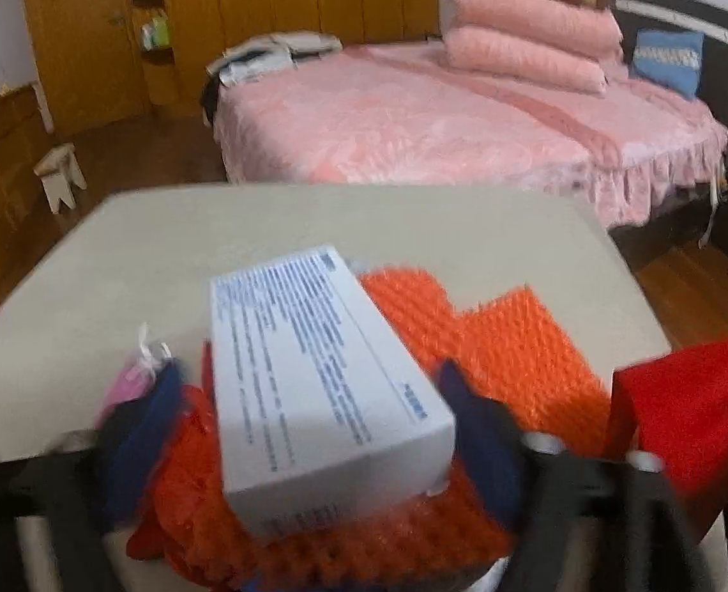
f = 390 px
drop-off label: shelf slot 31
How do the spot at [513, 31] and the spot at [486, 172] compare, which is closer to the camera? Answer: the spot at [486, 172]
How far does the spot at [354, 448] lie from the point of view of this shot? Answer: 0.085 m
Which is further off, the spot at [435, 134] or the white printed carton box at [322, 383]? Answer: the spot at [435, 134]
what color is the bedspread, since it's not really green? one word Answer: Pink
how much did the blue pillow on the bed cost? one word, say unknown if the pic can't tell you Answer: Unknown
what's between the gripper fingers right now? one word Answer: Box
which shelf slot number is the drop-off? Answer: The drop-off is shelf slot 31.
How much distance separates the camera from the beige table at [156, 243]? Answer: 0.338 m
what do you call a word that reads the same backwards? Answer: A palindrome
